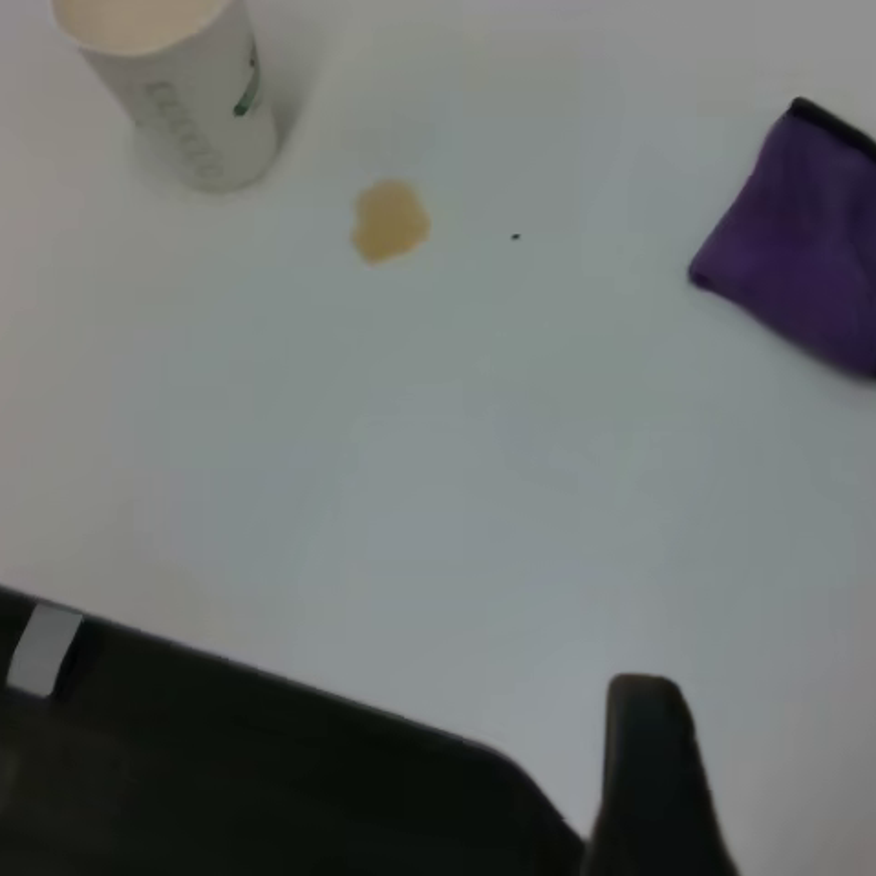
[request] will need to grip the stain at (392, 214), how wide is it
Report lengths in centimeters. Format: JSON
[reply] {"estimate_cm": 3.8}
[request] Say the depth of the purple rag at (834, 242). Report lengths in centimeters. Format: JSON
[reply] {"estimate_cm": 52.4}
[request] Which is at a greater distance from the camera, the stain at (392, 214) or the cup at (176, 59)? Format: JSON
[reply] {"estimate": "stain"}
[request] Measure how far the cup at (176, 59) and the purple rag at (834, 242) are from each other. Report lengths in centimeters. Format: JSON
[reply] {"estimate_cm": 30.8}
